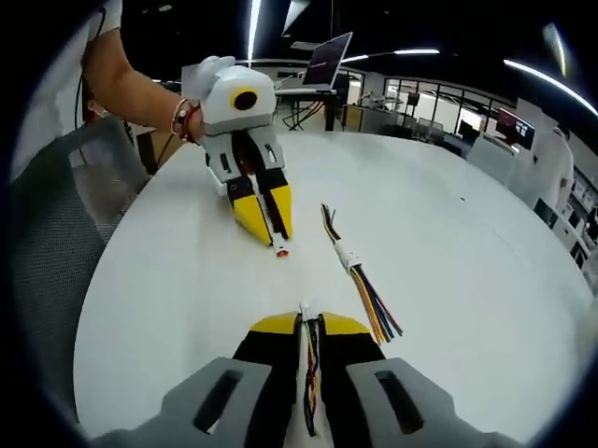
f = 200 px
* **depth to the laptop near (327, 61):** 53.4 cm
* **depth to the surface at (369, 300):** 13.4 cm
* **depth to the surface at (210, 144):** 17.4 cm
* **depth to the white connector near (350, 257):** 15.7 cm
* **depth to the surface at (205, 219):** 20.4 cm
* **depth to the surface at (336, 183):** 29.4 cm
* **the surface at (324, 91) depth (from camera):** 51.6 cm
